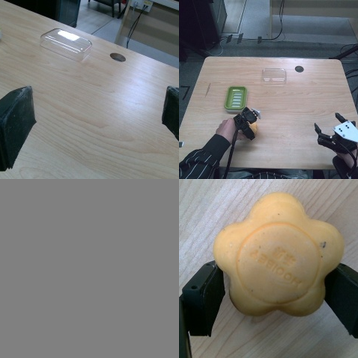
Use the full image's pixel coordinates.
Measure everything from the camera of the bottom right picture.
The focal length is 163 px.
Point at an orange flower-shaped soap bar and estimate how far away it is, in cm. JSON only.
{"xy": [278, 254], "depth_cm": 6.4}
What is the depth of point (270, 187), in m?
0.096
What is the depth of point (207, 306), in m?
0.070
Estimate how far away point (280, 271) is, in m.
0.065
